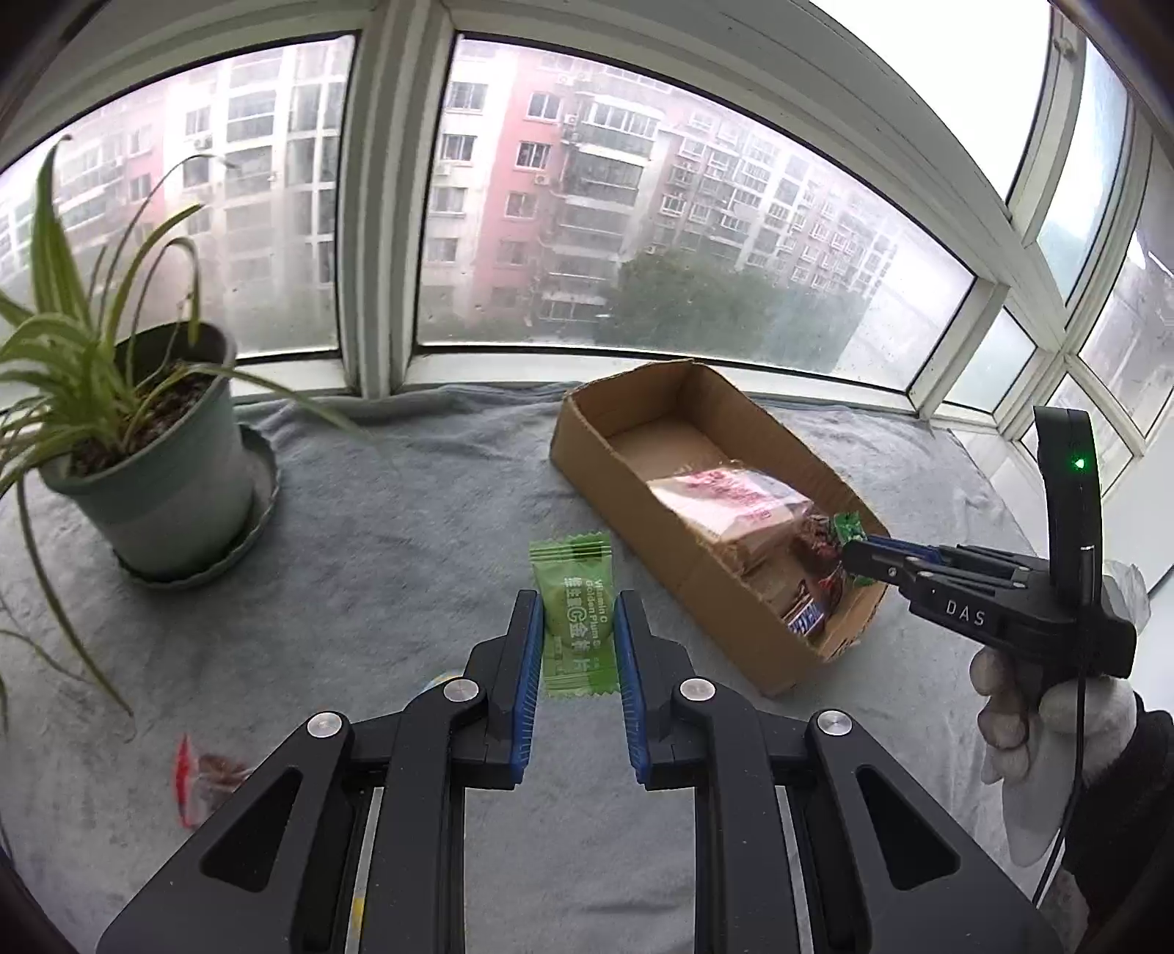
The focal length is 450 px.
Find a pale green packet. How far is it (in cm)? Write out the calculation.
Location: (572, 571)
Endpoints: (568, 537), (585, 694)
Size in the image = √((585 − 568)² + (694 − 537)²) = 158 px
Physical size ≈ 4.7 cm
Distance = focal length × physical size ÷ size in the image = 450 × 4.7 ÷ 158 = 13.4 cm
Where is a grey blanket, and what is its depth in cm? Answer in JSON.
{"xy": [389, 561], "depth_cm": 26.4}
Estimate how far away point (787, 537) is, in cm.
31.2
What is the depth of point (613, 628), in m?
0.118
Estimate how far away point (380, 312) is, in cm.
29.1
